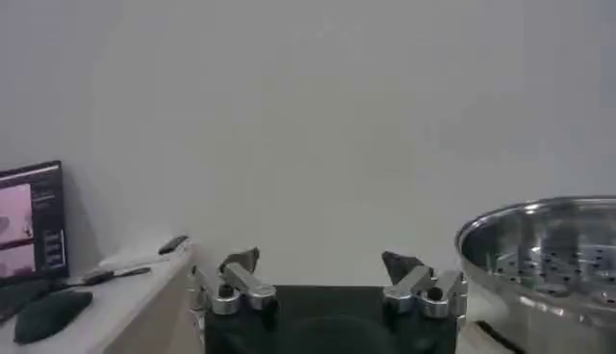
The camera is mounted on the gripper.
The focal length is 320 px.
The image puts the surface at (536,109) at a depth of 61.2 cm.
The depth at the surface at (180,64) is 65.5 cm.
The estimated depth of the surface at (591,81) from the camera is 59.5 cm.
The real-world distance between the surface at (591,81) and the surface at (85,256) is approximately 111.1 cm.
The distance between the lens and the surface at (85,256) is 72.1 cm.
